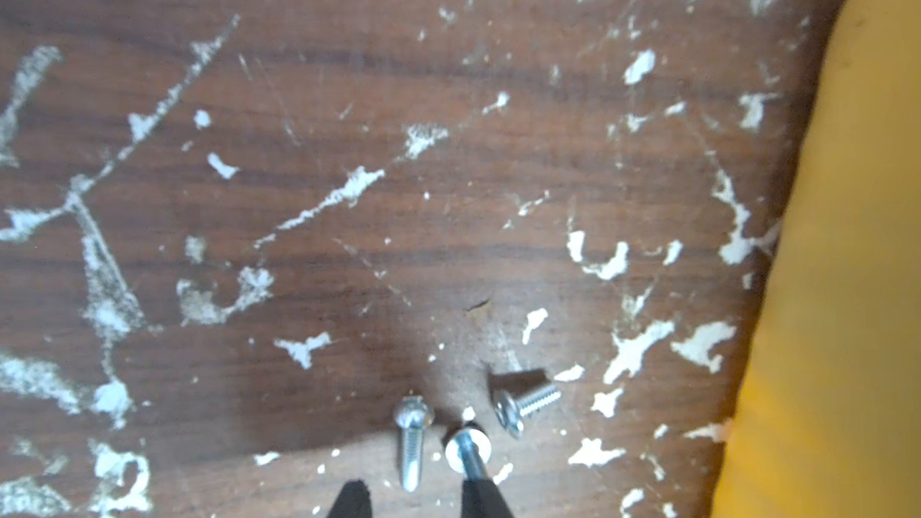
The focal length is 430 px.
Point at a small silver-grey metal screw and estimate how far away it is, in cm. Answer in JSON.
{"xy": [412, 413], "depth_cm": 10.7}
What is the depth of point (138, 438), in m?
0.102
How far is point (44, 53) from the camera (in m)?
0.081
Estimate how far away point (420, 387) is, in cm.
10.9
